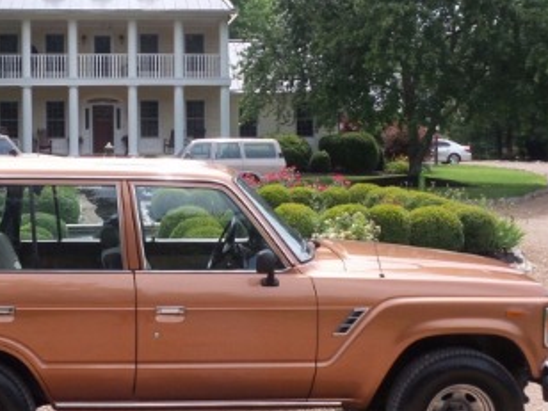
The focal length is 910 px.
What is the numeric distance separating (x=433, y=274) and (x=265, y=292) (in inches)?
40.5

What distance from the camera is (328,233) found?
12391mm

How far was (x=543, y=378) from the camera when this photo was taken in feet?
18.0

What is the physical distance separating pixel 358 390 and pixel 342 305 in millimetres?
508

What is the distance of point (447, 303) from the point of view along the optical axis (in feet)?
17.5

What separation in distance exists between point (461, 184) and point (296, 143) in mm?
7898

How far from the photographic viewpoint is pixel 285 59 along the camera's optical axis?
1259 inches

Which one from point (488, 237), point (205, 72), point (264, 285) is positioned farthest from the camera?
point (205, 72)

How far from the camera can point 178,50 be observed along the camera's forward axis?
121 ft

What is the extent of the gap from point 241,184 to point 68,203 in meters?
1.05

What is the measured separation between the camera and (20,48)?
38191mm

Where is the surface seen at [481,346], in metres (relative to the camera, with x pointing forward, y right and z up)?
(5.68, 1.24, -0.84)

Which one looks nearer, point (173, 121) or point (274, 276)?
point (274, 276)

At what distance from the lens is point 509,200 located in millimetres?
26176

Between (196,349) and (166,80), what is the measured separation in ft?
107

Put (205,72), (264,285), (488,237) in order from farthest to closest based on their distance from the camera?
(205,72) → (488,237) → (264,285)

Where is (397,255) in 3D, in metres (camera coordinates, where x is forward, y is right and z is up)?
(6.08, 0.80, -0.32)

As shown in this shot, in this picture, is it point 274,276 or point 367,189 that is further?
point 367,189

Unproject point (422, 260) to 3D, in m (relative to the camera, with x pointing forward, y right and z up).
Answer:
(5.92, 0.93, -0.35)

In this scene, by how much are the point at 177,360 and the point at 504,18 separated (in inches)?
960

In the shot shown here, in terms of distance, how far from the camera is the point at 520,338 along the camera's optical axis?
17.7 ft

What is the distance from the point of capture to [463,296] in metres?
5.38
